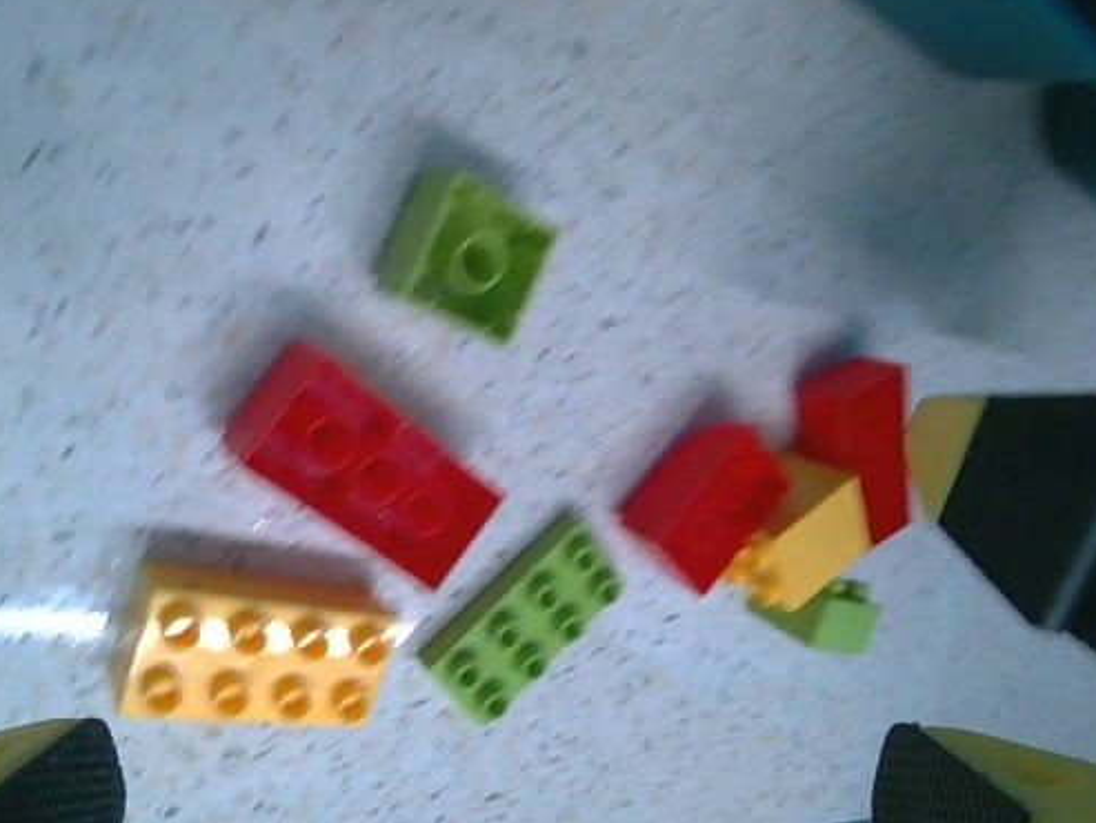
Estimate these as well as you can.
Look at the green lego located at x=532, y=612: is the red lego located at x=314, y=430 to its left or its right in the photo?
left

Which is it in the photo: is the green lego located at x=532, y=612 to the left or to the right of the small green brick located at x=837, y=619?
left

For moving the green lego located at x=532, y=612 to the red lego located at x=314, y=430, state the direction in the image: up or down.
up

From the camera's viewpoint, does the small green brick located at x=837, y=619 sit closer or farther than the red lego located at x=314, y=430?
farther

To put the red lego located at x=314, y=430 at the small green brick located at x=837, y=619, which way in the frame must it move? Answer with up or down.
down

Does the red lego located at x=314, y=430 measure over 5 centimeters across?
no

